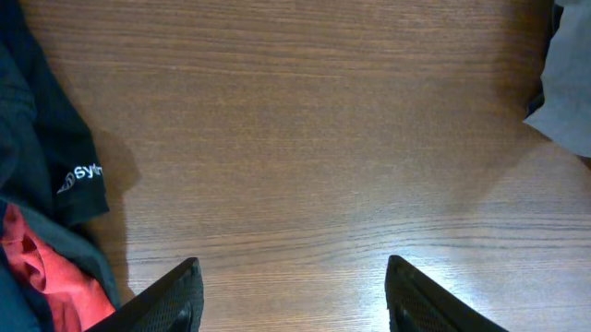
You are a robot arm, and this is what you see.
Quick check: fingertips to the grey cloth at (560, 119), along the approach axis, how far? 18.5 centimeters
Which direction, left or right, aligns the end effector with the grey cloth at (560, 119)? right
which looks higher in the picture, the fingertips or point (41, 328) the fingertips
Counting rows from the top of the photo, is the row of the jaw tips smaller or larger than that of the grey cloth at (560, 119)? larger
